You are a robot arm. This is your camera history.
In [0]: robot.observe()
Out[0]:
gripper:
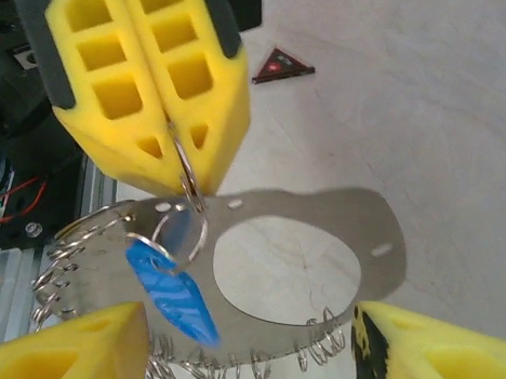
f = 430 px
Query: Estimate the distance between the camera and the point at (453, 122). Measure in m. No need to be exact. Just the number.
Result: 0.39
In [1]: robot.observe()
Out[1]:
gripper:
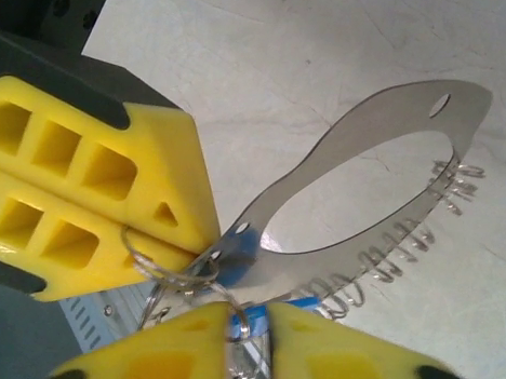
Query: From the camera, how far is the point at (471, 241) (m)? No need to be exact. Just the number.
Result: 0.25
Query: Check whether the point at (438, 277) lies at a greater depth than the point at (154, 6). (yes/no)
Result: no
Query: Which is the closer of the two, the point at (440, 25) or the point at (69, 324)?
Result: point at (440, 25)
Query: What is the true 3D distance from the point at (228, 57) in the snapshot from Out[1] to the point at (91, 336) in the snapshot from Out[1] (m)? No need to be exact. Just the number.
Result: 0.28
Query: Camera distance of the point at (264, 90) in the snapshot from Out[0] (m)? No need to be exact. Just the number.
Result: 0.45
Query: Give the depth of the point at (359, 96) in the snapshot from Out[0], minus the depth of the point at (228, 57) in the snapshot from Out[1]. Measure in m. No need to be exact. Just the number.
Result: 0.08
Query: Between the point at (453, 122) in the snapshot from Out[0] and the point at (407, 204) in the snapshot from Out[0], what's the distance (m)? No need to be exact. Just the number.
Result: 0.11
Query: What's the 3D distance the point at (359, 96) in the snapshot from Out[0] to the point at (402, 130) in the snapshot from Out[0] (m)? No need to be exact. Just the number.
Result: 0.06
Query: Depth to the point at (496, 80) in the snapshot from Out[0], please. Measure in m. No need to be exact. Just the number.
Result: 0.42
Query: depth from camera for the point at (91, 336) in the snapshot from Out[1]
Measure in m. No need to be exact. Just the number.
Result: 0.39
